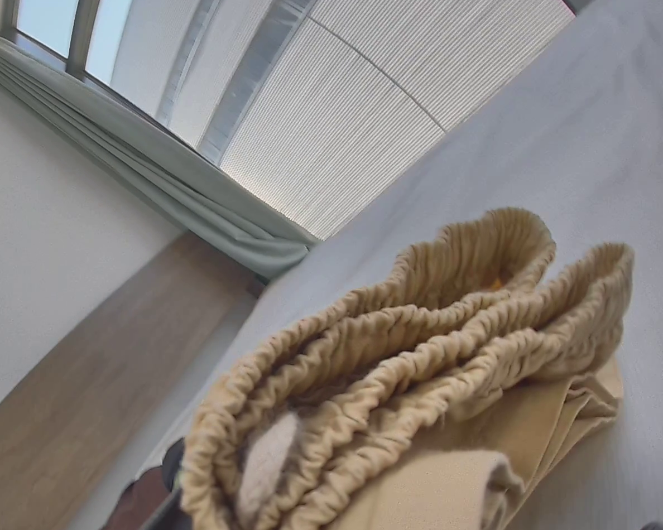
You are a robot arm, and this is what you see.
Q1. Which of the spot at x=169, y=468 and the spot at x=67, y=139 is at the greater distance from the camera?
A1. My answer is the spot at x=67, y=139.

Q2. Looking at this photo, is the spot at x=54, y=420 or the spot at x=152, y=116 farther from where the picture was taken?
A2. The spot at x=152, y=116, it's more distant.

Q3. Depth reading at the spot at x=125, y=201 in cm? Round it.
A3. Roughly 115 cm from the viewpoint.

